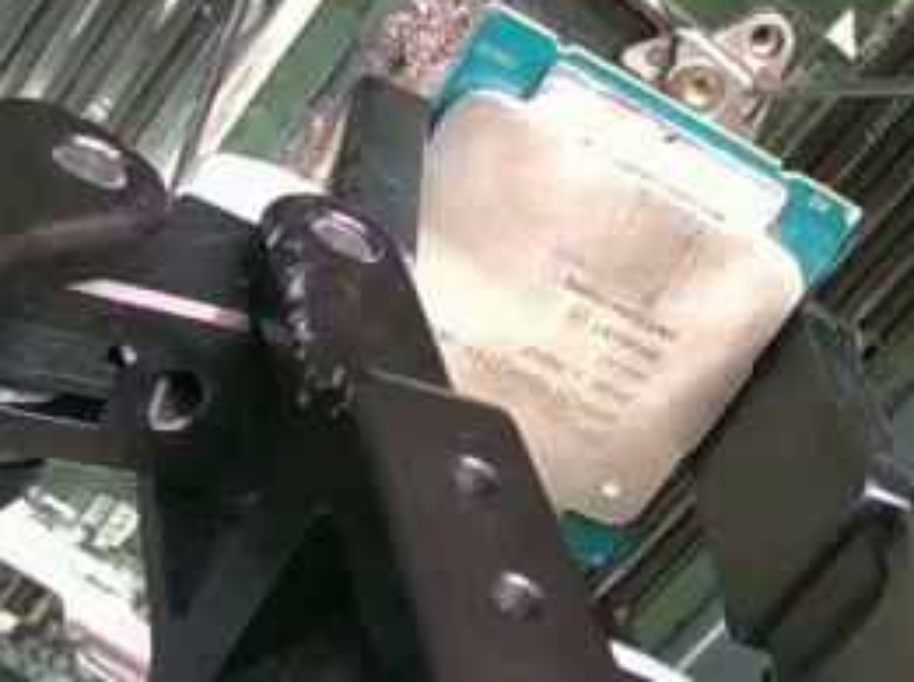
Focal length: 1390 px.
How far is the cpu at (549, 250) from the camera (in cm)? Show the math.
Actual size ≈ 4.4 cm
Opposite edges: (422, 151), (734, 394)
Size in the image = √((734 − 422)² + (394 − 151)²) = 395 px
Depth = focal length × actual size ÷ size in the image = 1390 × 4.4 ÷ 395 = 15.5 cm
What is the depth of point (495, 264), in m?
0.146
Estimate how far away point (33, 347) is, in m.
0.103
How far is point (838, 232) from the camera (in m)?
0.149
